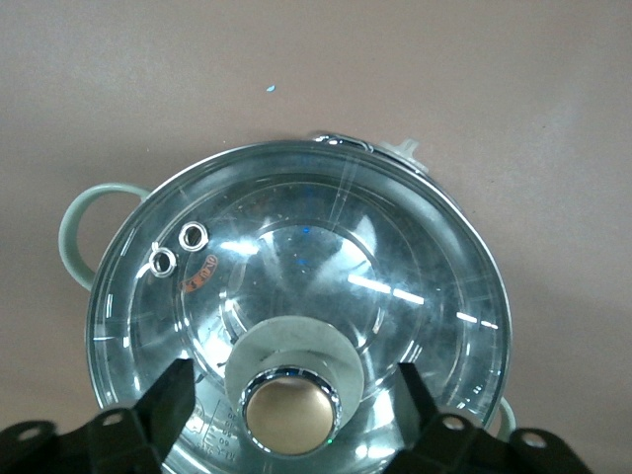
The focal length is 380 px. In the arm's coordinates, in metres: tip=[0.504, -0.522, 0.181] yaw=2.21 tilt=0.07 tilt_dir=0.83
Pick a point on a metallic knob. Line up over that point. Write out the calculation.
Metallic knob: pixel (292, 413)
Where the gripper would land: (295, 385)
Offset right in the image ≈ -0.001 m
Offset up in the image ≈ -0.008 m
Image right, in the arm's axes = (cos(yaw), sin(yaw)) = (cos(2.21), sin(2.21)) = (-0.597, 0.803)
Image up, in the arm's axes = (-sin(yaw), cos(yaw)) = (-0.803, -0.597)
Move = offset right × image right + offset up × image up = -0.001 × (-0.597, 0.803) + (-0.008) × (-0.803, -0.597) = (0.007, 0.004) m
New position = tip + move = (0.504, -0.522) + (0.007, 0.004) = (0.511, -0.518) m
Length of the move = √(0.007² + 0.004²) = 0.008 m
Lined up before the move (within 0.02 m)? 0.008 < 0.02, so yes
